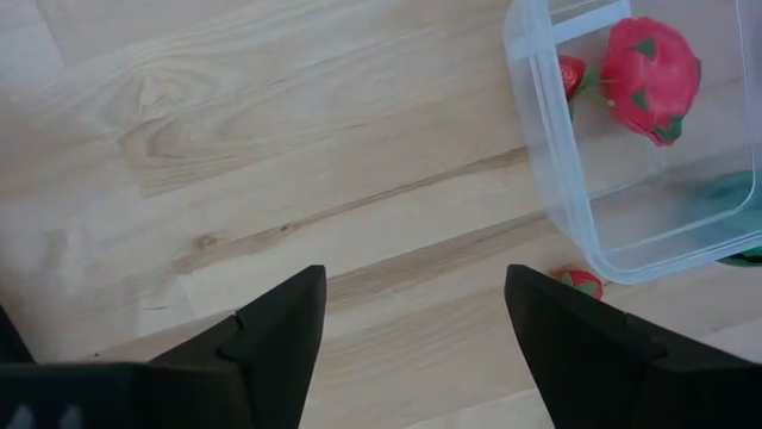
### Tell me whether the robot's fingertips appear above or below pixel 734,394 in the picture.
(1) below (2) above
(2) above

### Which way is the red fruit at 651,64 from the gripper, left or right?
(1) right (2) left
(1) right

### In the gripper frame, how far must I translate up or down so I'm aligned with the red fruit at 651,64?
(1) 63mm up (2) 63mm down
(1) 63mm up

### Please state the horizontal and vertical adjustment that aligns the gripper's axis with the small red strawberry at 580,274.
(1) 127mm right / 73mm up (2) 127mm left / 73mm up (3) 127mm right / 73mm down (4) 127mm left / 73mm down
(3) 127mm right / 73mm down

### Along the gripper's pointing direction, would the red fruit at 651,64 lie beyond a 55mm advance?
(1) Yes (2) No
(1) Yes

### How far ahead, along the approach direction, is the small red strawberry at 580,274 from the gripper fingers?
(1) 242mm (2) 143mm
(2) 143mm

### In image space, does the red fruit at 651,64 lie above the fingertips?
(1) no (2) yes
(2) yes

